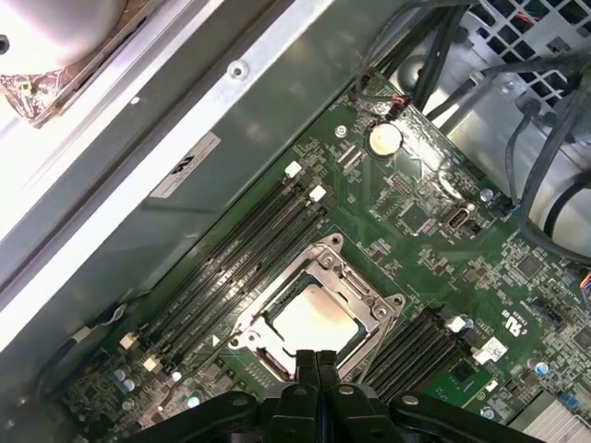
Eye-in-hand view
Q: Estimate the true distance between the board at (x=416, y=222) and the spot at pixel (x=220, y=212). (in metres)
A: About 0.125 metres apart.
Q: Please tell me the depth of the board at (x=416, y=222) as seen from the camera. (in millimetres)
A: Approximately 234 millimetres.
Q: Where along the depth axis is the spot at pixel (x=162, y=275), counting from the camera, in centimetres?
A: Its depth is about 23.7 centimetres.
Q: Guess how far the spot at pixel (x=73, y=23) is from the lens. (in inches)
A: That's 9.6 inches.
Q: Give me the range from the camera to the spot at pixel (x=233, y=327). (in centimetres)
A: Roughly 23.9 centimetres.
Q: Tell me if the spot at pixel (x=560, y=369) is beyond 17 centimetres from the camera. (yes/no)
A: yes
